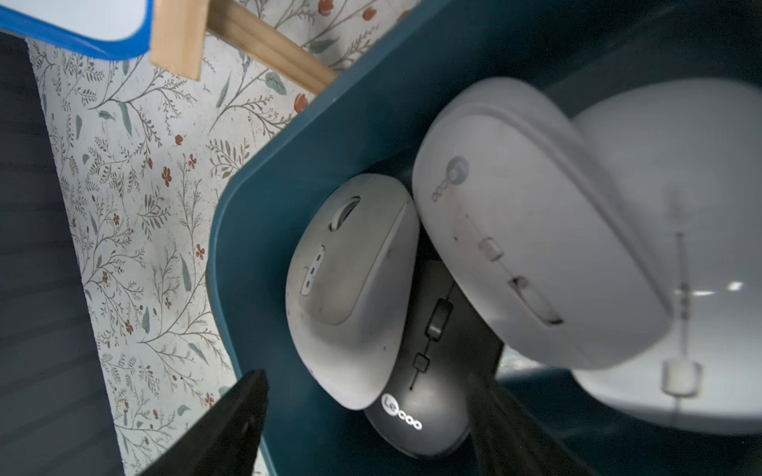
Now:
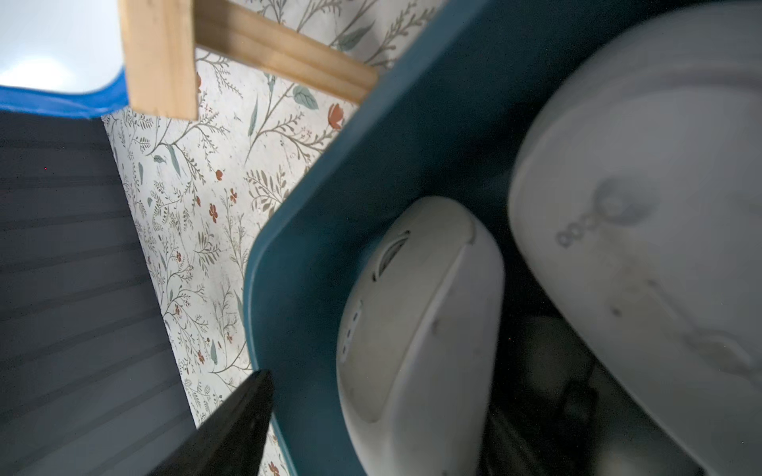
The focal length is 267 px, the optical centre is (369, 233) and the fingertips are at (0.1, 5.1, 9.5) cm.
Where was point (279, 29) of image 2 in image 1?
[263, 25]
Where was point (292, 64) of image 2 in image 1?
[272, 54]
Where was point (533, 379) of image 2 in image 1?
[420, 305]
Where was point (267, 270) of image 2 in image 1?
[232, 215]
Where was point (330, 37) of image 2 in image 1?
[302, 39]
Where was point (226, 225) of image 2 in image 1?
[179, 189]
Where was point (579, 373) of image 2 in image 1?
[444, 294]
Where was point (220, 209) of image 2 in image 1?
[175, 173]
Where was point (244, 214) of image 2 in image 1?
[201, 180]
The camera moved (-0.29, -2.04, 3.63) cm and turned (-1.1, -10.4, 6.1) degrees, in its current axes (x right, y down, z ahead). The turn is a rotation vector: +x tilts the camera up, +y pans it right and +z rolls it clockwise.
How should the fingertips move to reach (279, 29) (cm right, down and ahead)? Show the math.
Same point in image 1: (263, 25)
Lens distortion: small, but non-square pixels can throw off triangulation
Depth ≈ 8.6 cm
Right of the camera ≈ -2.9 cm
Down from the camera ≈ -6.1 cm
Offset = (right, down, depth) − fingertips = (-2.9, -6.1, 8.6) − (0.1, 5.1, 9.5) = (-3.0, -11.2, -0.9) cm
Between the fingers? no
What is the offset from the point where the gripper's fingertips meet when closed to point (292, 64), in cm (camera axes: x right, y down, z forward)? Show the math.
Same point in image 1: (272, 54)
Lens distortion: small, but non-square pixels can throw off triangulation
Depth ≈ 9.1 cm
Right of the camera ≈ -2.6 cm
Down from the camera ≈ -5.4 cm
Offset = (right, down, depth) − fingertips = (-2.6, -5.4, 9.1) − (0.1, 5.1, 9.5) = (-2.7, -10.5, -0.4) cm
Between the fingers? no
